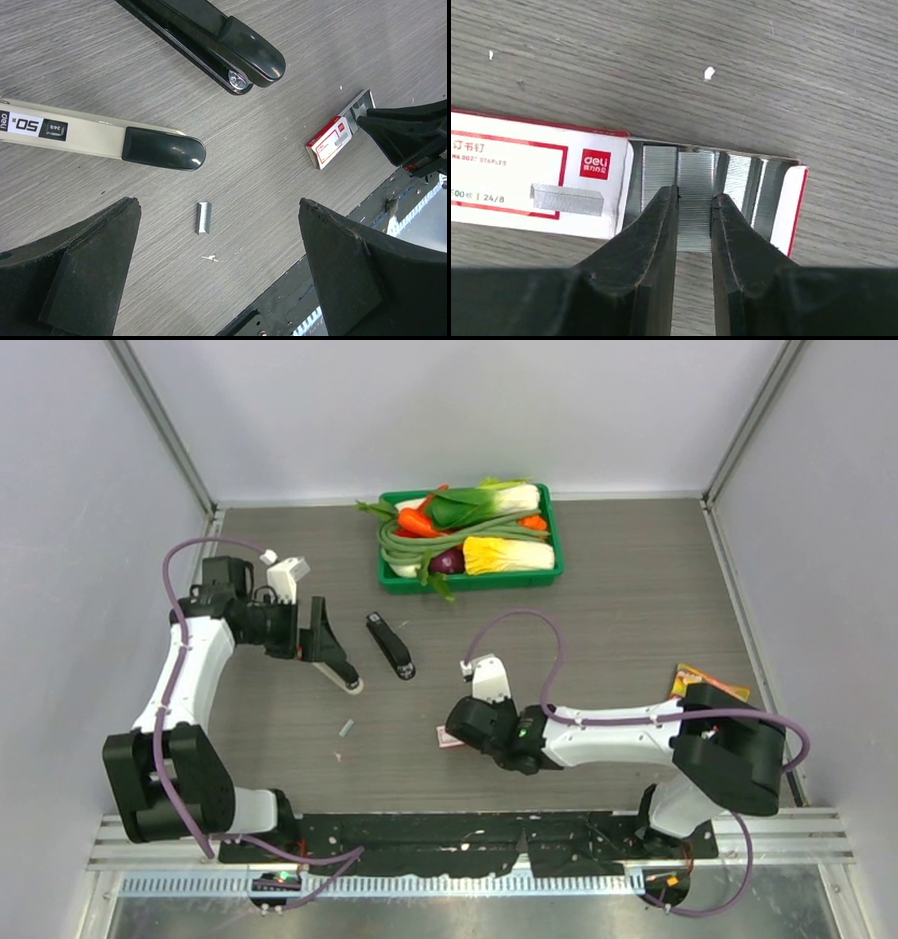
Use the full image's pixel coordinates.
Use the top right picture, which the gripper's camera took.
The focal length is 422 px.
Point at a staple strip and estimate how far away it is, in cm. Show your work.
Position in the image: (696, 176)
Opposite edges: (693, 252), (696, 152)
Size in pixels = sqrt((696 - 693)^2 + (252 - 152)^2) = 100 px
Physical size: about 3.7 cm
Distance = focal length * physical size / size in pixels = 422 * 3.7 / 100 = 15.6 cm
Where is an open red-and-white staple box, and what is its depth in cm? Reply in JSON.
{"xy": [518, 176], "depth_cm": 14.7}
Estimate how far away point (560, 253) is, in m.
0.164
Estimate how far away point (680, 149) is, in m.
0.149
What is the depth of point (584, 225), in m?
0.150
